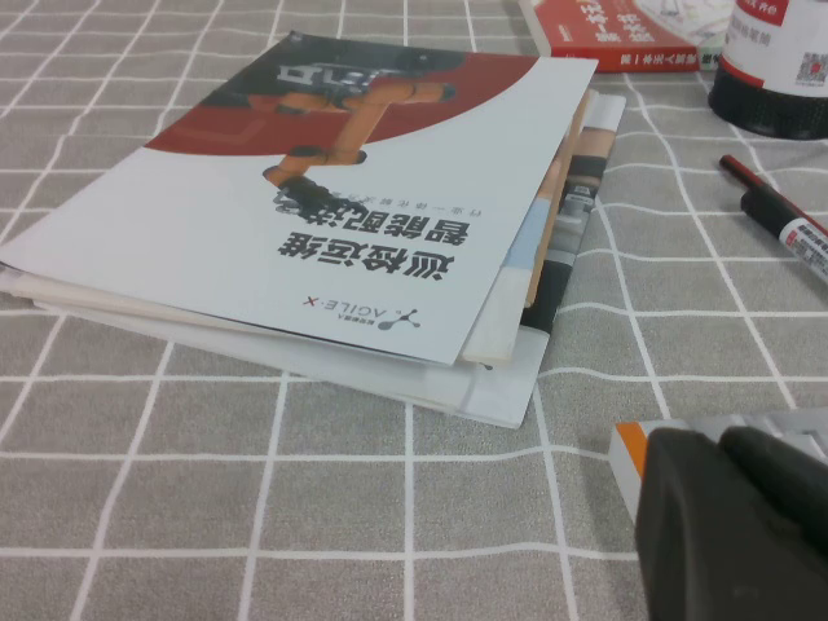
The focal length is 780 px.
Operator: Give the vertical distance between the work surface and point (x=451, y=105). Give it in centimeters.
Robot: 1.5
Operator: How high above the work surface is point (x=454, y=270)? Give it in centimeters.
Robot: 1.9
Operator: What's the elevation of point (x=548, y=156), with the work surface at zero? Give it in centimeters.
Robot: 1.8
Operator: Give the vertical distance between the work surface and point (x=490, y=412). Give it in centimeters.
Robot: 0.0
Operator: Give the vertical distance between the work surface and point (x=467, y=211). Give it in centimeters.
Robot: 1.8
